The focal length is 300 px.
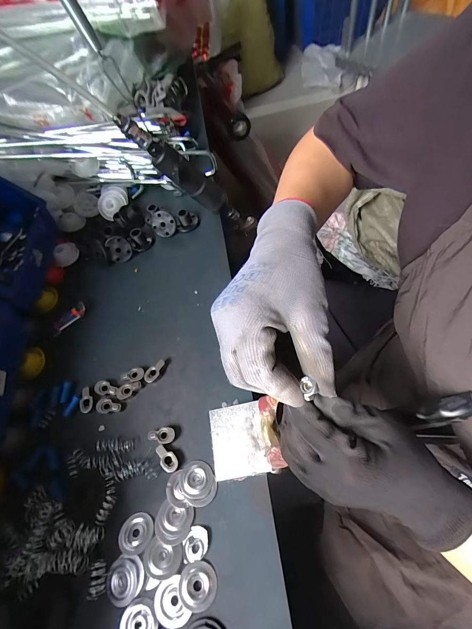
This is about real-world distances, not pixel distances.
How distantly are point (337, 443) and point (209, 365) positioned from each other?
0.696 ft

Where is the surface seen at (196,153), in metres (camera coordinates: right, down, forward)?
(-0.068, -0.276, 0.521)

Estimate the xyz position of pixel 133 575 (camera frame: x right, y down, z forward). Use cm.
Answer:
(-9.8, 25.1, 29.1)

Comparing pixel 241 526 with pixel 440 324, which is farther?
pixel 241 526

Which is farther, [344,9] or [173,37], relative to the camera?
[344,9]

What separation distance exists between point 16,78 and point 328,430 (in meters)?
0.73

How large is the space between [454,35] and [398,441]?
293mm

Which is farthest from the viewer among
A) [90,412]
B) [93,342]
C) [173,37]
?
[173,37]

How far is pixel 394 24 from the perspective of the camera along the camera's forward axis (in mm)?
1452

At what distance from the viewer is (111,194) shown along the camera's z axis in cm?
52.3

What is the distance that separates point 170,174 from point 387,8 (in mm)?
1712

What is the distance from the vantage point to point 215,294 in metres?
0.45

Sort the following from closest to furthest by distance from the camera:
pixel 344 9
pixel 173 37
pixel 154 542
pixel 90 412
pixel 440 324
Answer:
pixel 440 324
pixel 154 542
pixel 90 412
pixel 173 37
pixel 344 9

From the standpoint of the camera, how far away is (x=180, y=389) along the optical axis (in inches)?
15.08

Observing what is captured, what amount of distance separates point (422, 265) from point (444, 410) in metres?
0.14

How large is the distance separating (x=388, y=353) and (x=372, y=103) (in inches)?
12.81

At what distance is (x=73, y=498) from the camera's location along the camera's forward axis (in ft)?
1.07

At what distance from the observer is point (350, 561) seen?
0.34 meters

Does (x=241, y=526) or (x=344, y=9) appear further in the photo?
(x=344, y=9)

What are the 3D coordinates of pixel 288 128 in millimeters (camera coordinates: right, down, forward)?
(231, -819, 1334)

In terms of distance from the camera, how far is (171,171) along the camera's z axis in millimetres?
420

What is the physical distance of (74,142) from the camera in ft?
1.70

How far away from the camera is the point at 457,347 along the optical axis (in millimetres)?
256
